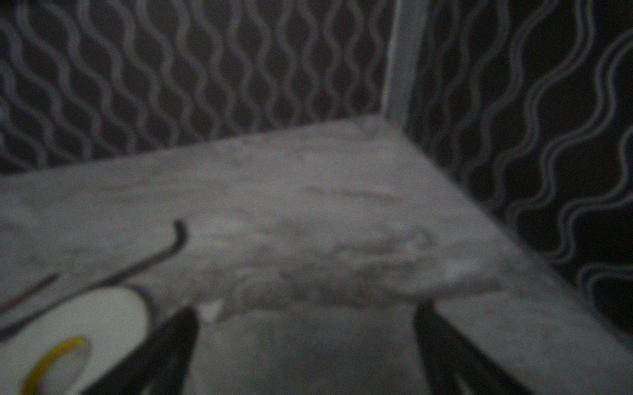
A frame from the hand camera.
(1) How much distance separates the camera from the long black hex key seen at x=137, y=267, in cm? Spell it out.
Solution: twenty-two centimetres
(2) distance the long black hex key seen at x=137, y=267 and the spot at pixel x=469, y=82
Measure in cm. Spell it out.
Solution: forty-five centimetres
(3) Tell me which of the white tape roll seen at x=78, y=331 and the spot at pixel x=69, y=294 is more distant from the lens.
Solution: the spot at pixel x=69, y=294
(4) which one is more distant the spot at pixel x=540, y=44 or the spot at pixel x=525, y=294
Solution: the spot at pixel x=540, y=44
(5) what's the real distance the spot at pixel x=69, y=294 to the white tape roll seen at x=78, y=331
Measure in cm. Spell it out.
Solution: six centimetres
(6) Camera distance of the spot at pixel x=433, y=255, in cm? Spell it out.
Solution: twenty-one centimetres
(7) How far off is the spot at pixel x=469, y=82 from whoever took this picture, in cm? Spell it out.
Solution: thirty centimetres
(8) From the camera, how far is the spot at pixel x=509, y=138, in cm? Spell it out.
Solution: twenty-five centimetres
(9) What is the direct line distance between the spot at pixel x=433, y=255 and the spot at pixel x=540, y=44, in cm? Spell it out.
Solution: twenty-one centimetres
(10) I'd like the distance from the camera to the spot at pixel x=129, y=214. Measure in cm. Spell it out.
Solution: twenty-nine centimetres
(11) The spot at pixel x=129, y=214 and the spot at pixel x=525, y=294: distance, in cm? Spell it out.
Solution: forty-three centimetres
